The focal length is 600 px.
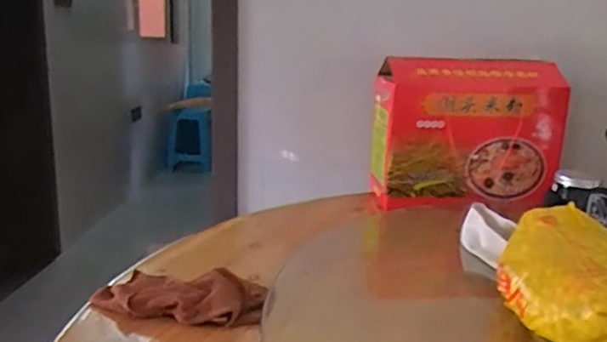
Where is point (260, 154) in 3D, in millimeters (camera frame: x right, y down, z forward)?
(-116, -45, 1611)

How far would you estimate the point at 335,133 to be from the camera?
71.50 inches

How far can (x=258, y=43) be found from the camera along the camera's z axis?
1512 mm

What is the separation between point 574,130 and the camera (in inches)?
59.94

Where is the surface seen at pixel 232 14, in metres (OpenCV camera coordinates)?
(-0.173, -0.381, 1.453)

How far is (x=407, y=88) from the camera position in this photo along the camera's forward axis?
1.22 m

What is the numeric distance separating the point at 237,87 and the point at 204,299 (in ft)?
2.61

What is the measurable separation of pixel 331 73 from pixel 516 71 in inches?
23.81

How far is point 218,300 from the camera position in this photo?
795mm

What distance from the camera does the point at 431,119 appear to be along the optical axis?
1236 mm

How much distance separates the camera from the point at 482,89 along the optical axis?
48.86 inches

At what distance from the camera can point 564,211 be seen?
2.741 ft

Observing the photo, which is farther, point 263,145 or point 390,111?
point 263,145

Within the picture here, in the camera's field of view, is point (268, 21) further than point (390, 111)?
Yes

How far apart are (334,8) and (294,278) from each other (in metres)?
1.01

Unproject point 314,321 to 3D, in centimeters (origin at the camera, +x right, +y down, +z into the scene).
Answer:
(1.5, 20.1, 79.8)

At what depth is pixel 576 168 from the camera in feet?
4.89

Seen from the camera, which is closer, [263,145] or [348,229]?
[348,229]

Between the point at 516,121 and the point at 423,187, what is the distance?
23.5cm

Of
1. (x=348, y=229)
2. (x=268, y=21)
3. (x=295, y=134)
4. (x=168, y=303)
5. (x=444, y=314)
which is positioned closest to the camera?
(x=168, y=303)

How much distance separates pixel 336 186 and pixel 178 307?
1.10 m

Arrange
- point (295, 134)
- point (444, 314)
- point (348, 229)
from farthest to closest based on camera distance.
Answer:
point (295, 134)
point (348, 229)
point (444, 314)

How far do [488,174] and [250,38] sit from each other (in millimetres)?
665
